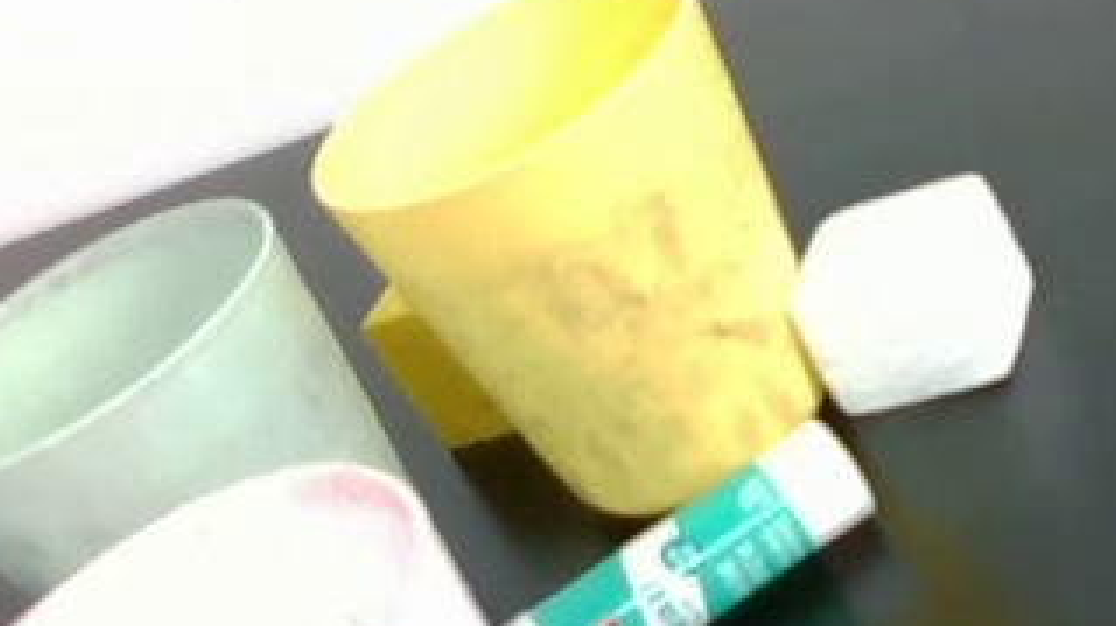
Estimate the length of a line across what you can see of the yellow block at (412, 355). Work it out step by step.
Physical size ~ 3.7 cm
Opposite edges: (372, 309), (483, 439)
Apparent size = sqrt((483 - 372)**2 + (439 - 309)**2) = 171 px
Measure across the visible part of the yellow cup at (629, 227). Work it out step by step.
Physical size ~ 6.5 cm
Opposite edges: (450, 348), (755, 144)
Apparent size = sqrt((755 - 450)**2 + (348 - 144)**2) = 367 px
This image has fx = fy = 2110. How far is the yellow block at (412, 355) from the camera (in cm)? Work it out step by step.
Depth = focal length * physical size / apparent size = 2110 * 3.7 / 171 = 45.7 cm
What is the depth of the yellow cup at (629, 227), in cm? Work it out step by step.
Depth = focal length * physical size / apparent size = 2110 * 6.5 / 367 = 37.4 cm
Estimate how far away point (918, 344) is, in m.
0.382
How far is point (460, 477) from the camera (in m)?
0.442
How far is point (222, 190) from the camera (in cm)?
65.9
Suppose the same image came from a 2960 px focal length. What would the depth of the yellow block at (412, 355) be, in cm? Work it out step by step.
Depth = focal length * physical size / apparent size = 2960 * 3.7 / 171 = 64.0 cm
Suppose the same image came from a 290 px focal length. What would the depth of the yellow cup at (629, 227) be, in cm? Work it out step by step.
Depth = focal length * physical size / apparent size = 290 * 6.5 / 367 = 5.1 cm
